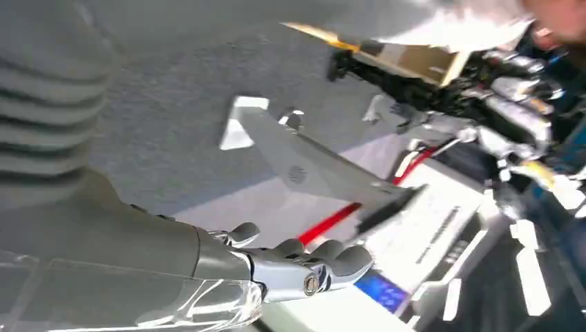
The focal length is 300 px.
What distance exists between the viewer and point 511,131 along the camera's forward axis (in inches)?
70.17

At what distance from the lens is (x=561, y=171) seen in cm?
175.8

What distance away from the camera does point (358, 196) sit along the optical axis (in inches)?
59.59

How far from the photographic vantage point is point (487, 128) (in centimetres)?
181.8

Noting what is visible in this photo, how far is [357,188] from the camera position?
1511 mm

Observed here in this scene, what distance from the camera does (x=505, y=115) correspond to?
1.823 meters

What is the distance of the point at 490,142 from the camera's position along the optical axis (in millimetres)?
1798

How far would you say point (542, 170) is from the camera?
1.788 m
